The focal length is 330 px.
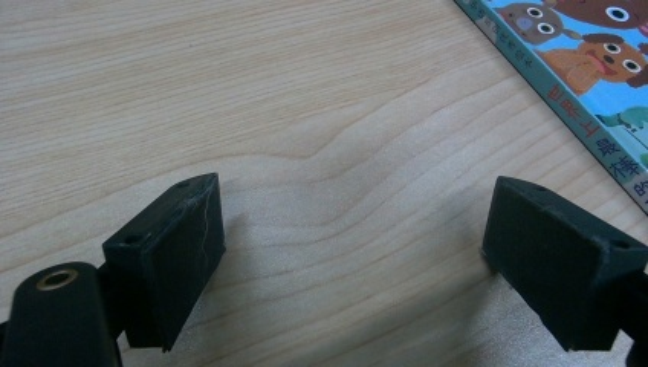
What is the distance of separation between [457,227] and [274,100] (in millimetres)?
81

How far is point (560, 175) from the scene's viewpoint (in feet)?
0.374

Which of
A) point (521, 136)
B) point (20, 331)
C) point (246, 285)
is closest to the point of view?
point (20, 331)

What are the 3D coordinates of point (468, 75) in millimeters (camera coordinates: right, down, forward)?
(59, -44, 134)

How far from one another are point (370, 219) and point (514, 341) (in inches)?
2.04

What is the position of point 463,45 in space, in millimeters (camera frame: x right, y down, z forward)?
(60, -60, 142)

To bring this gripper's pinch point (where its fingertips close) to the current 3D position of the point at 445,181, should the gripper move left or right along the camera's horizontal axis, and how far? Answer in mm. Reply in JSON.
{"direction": "right", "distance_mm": 32}

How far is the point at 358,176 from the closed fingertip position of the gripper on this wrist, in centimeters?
1.0

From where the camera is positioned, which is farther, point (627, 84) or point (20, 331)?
point (627, 84)

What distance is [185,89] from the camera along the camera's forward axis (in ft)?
0.431

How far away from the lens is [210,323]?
0.093m

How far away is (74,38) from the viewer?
0.145 metres

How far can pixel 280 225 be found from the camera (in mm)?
106

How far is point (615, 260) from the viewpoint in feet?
0.187

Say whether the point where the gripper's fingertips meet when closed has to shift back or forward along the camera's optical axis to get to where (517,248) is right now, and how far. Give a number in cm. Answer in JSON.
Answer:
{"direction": "back", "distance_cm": 3.5}

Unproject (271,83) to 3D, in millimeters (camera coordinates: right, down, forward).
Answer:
(-21, -40, 133)

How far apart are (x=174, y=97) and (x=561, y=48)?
15.4 centimetres

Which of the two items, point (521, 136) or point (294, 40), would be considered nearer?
point (521, 136)

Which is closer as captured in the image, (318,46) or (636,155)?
(636,155)

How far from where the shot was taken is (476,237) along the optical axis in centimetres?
10.5

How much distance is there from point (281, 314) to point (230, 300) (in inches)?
0.62

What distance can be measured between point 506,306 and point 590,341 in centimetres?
3.2

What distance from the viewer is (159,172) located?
0.115 meters

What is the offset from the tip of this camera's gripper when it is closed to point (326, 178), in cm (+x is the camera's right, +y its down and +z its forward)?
(-0.9, -0.9, 0.0)

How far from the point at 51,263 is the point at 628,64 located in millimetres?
214

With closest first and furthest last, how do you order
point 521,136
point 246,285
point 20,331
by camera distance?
point 20,331 → point 246,285 → point 521,136

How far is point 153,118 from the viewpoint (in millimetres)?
125
